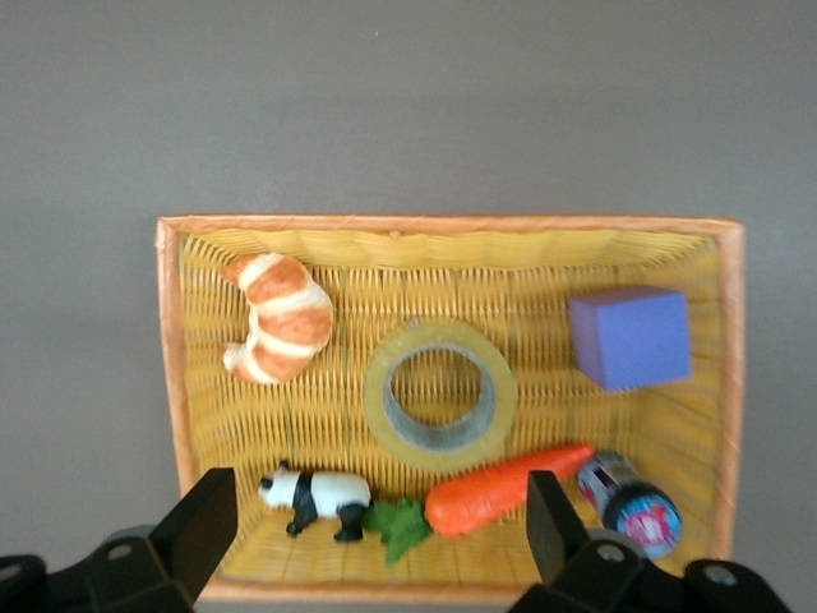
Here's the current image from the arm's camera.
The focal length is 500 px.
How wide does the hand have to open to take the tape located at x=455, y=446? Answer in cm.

11.0 cm, roughly.

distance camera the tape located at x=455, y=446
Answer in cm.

About 37.5 cm.

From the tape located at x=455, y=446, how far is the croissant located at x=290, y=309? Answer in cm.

Roughly 15.9 cm in a straight line.

